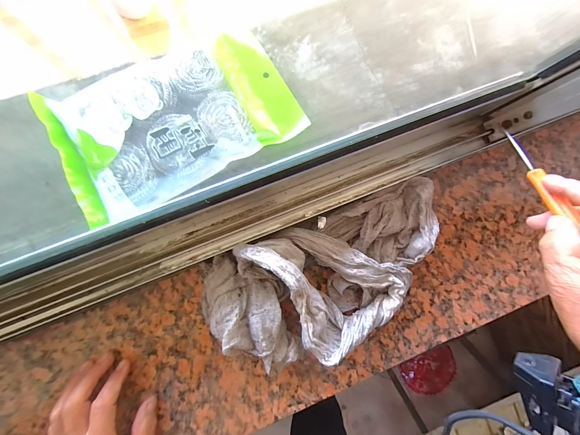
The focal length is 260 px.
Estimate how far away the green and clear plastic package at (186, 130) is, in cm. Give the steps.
Edges: (61, 165), (275, 65)
Physical size ≈ 26.7 cm
Size in pixels = √((275 − 61)² + (165 − 65)²) = 236 px
Depth = focal length × physical size ÷ size in pixels = 260 × 26.7 ÷ 236 = 29.4 cm
